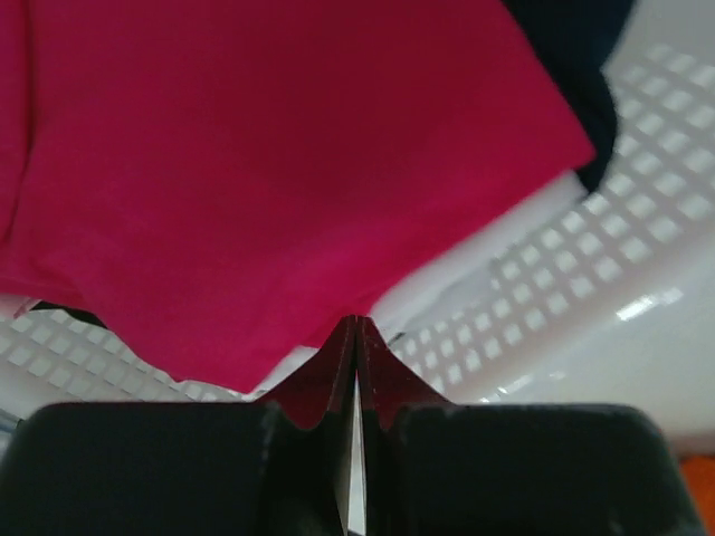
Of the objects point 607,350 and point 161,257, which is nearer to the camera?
point 161,257

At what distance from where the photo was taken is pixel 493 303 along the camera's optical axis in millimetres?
184

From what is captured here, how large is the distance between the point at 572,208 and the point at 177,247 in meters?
0.155

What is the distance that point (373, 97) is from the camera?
0.140 m

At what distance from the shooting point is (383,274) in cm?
16.5

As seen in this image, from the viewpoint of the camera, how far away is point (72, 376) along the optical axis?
0.229m

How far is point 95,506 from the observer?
0.029 meters

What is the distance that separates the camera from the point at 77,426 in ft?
0.106

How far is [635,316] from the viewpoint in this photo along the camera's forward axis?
13.8cm

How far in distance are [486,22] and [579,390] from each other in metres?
0.254

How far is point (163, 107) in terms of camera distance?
146mm

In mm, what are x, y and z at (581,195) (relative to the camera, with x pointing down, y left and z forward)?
(-29, -81, 159)

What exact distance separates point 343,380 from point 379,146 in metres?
0.085

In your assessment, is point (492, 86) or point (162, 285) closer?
point (492, 86)

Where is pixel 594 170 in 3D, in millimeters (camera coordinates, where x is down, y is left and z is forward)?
(-38, -86, 160)

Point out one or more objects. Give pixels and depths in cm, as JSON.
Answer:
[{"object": "dark cloth", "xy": [570, 34], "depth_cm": 15.1}, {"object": "magenta shirt", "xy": [257, 168], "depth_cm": 15.3}]

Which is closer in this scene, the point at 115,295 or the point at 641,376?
the point at 115,295

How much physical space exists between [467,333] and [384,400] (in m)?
0.117
